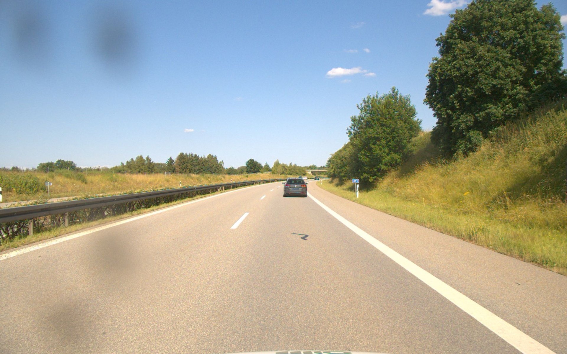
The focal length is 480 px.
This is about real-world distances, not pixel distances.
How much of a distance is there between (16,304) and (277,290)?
124 inches

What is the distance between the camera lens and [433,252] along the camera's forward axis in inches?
384

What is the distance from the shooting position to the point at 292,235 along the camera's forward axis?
40.1ft

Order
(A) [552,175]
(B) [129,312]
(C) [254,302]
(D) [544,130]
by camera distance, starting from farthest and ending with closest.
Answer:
(D) [544,130] > (A) [552,175] > (C) [254,302] > (B) [129,312]

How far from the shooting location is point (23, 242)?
10507 millimetres

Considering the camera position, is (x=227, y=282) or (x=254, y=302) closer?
(x=254, y=302)

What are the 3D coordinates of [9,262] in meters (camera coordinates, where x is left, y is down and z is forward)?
(4.77, 1.45, 8.17)

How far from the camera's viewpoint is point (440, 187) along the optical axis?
26.2 meters

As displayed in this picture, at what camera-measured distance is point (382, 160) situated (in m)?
45.4

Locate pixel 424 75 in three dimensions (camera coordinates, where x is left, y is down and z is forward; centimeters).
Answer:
(-902, -621, 3149)

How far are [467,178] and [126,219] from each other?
16.8 metres

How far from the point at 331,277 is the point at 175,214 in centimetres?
1197

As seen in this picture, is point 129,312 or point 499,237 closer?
point 129,312

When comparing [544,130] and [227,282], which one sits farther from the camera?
[544,130]

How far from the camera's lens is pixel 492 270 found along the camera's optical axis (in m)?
7.92

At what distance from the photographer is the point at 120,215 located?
17.5 metres

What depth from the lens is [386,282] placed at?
6.94 m

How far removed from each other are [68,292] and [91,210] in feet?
37.0

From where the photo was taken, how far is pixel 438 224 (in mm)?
14849

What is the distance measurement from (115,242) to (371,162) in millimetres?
37493

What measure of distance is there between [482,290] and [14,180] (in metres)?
44.4

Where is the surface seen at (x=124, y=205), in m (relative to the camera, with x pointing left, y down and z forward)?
(6.46, 1.18, 18.78)

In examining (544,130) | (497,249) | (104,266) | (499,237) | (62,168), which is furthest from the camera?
(62,168)
